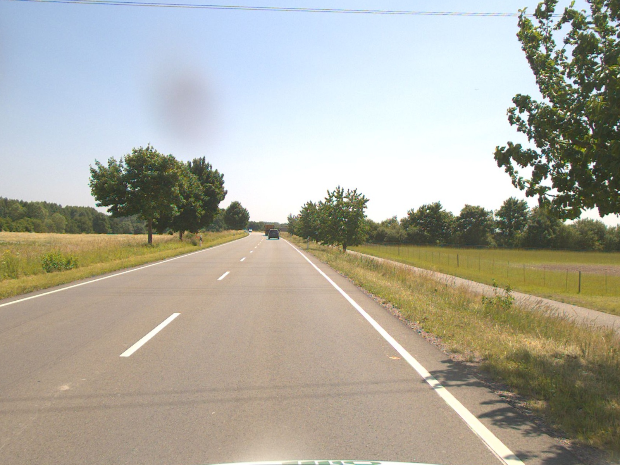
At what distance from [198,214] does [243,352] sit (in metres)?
50.8

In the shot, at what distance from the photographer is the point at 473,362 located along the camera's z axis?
7.61m

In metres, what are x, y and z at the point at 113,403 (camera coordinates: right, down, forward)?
(-1.74, 1.45, 5.52)

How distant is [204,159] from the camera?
75.5m

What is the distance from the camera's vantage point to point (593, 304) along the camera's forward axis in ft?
75.7

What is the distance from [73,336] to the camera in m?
8.86

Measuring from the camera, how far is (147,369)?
6842mm

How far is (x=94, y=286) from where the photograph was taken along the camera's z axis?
16631 millimetres

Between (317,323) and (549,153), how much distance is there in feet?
14.7

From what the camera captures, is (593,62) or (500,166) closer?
(593,62)

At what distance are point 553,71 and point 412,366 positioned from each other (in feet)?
13.3

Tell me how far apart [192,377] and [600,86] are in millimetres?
5226

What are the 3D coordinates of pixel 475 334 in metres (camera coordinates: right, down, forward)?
(2.55, 1.49, 9.67)

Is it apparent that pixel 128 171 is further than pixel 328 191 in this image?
No

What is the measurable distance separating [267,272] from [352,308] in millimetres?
10466

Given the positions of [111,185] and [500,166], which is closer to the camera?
[500,166]

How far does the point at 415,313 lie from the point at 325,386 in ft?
18.2

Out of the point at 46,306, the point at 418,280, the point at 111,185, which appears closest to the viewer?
the point at 46,306

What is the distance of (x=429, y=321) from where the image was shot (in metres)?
10.9

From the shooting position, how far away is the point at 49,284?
54.3 ft

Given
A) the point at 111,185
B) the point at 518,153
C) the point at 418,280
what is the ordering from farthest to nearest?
1. the point at 111,185
2. the point at 418,280
3. the point at 518,153

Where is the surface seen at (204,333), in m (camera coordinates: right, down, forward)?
(-1.56, 1.44, 9.28)

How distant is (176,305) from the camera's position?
41.5 ft
